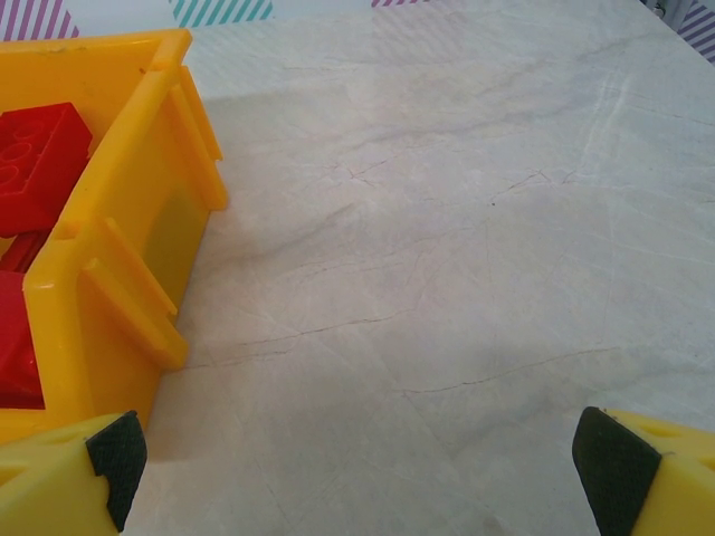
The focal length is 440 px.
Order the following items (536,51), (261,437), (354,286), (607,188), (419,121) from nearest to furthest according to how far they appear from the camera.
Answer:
(261,437)
(354,286)
(607,188)
(419,121)
(536,51)

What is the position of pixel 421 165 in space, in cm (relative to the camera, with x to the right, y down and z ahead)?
(3.8, -5.7, 24.1)

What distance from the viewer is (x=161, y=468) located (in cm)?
15.2

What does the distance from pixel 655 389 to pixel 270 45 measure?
1.119 ft

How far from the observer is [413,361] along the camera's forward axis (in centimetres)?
17.0

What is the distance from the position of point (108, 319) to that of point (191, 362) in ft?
0.17

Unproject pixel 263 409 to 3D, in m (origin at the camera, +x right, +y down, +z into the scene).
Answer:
(-0.033, 0.052, 0.163)

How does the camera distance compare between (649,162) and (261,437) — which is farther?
(649,162)

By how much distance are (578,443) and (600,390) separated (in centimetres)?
7.7

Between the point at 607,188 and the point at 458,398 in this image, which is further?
the point at 607,188

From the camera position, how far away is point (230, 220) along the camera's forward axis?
0.743ft

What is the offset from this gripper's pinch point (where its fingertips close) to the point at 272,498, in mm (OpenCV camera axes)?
(-28, 40, 51)

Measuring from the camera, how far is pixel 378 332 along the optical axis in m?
0.18

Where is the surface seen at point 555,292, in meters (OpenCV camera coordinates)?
(0.086, 0.009, 0.184)

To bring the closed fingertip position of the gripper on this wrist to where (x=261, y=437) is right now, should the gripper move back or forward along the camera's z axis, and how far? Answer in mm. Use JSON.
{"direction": "forward", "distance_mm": 64}

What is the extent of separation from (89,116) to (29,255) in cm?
7.4

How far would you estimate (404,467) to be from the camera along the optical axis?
14.6 cm

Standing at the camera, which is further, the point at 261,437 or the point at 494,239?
the point at 494,239

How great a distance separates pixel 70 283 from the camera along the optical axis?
0.364ft

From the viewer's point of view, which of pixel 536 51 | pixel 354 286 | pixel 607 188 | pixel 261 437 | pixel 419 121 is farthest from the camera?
pixel 536 51

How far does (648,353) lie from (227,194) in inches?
8.17

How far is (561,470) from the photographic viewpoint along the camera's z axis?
0.465 ft

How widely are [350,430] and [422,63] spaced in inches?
10.27

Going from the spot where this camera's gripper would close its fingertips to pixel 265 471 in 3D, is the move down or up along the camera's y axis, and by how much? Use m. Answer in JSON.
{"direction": "down", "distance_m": 0.034}

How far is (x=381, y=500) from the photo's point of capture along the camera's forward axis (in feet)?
0.46

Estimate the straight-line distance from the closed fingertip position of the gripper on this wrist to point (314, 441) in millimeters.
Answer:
68

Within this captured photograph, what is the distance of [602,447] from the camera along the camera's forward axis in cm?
8.4
